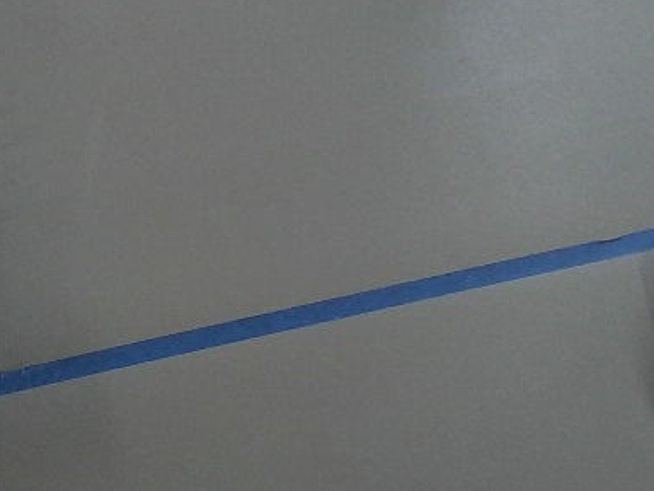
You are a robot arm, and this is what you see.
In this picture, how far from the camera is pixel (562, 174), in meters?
The camera is 0.392 m from pixel (562, 174).
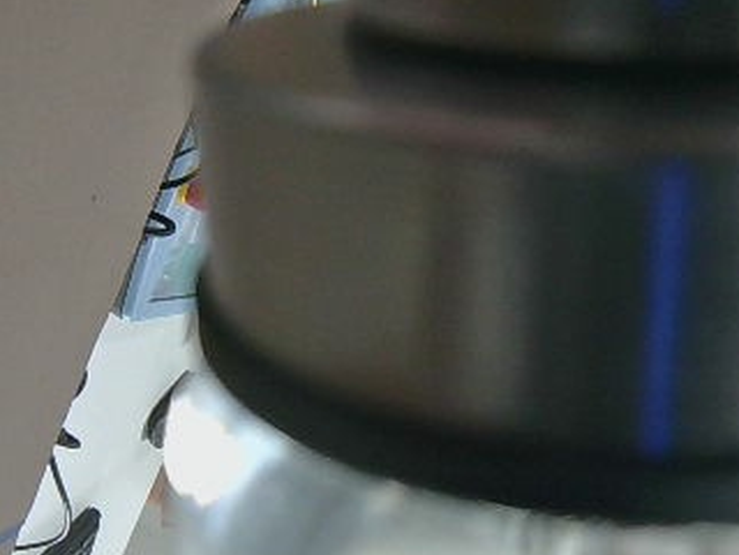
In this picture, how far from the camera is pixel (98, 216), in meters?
The camera is 0.538 m from pixel (98, 216).
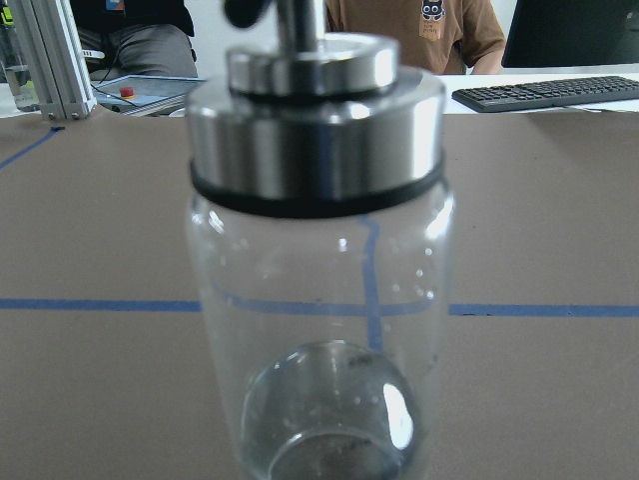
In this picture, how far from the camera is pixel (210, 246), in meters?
The camera is 0.198 m from pixel (210, 246).
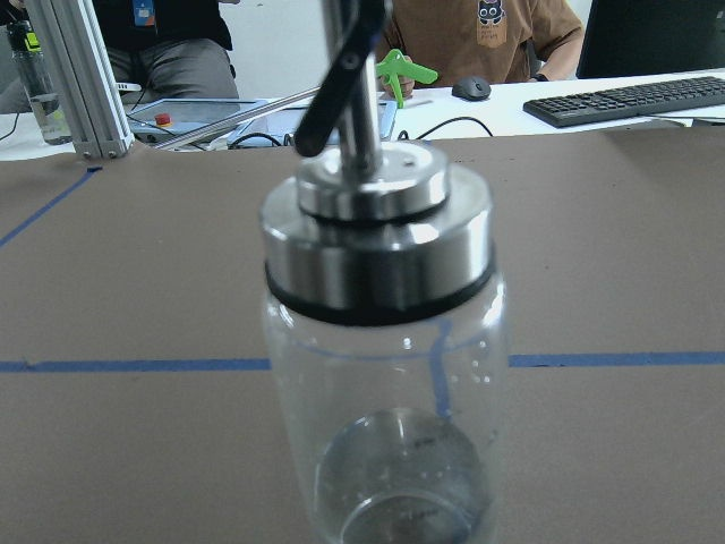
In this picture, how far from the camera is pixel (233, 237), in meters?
The camera is 0.463 m from pixel (233, 237).
